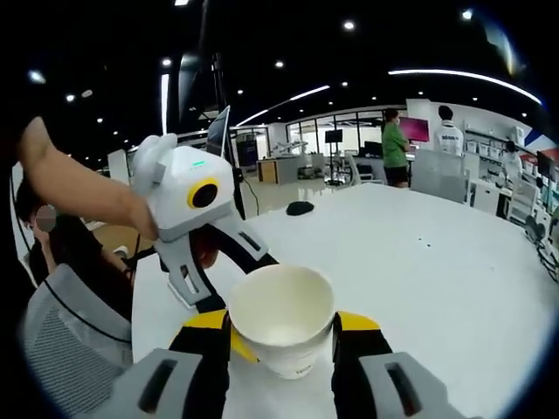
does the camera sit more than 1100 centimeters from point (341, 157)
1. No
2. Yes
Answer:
1
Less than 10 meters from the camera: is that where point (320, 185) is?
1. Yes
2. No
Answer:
1
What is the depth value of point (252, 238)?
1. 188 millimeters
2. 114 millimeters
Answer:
1
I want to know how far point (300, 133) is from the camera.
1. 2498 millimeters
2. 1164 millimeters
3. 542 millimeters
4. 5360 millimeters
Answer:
4
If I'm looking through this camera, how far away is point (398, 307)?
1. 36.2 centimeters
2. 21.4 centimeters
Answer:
2
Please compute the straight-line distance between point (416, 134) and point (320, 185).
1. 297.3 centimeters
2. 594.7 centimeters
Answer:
1
